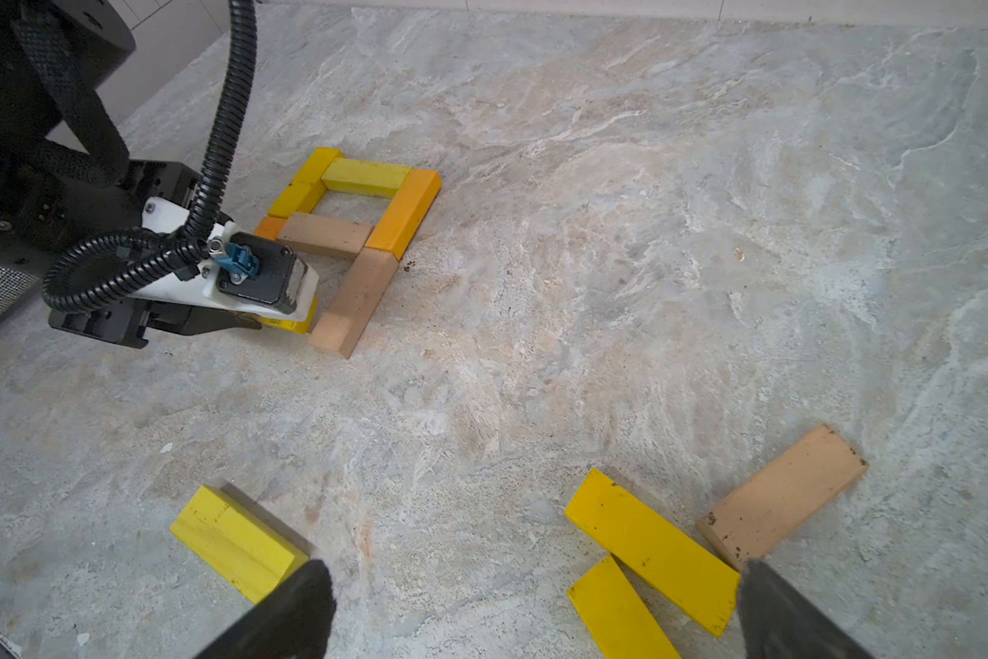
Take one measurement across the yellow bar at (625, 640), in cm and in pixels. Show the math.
Real span: about 3.0 cm
Edge pixels: (604, 655), (655, 620)
Span in pixels = sqrt((655 - 604)^2 + (655 - 620)^2) = 62 px
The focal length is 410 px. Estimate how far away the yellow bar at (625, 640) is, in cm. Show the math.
Distance = focal length * real span / span in pixels = 410 * 3.0 / 62 = 19.8 cm
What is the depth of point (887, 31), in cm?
39.8
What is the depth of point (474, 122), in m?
0.433
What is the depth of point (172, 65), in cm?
61.3
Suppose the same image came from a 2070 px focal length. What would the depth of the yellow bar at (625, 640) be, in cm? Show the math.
Distance = focal length * real span / span in pixels = 2070 * 3.0 / 62 = 100.2 cm
